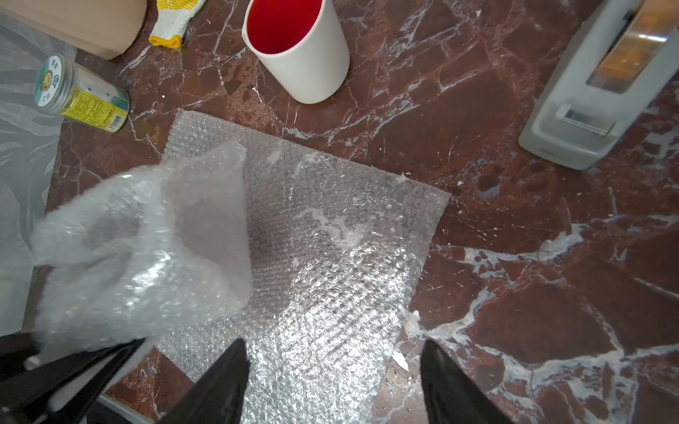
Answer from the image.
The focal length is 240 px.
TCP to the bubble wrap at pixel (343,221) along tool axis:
16 centimetres
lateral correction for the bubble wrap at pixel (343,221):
Right
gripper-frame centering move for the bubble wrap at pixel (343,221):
1 centimetre to the right; 3 centimetres down
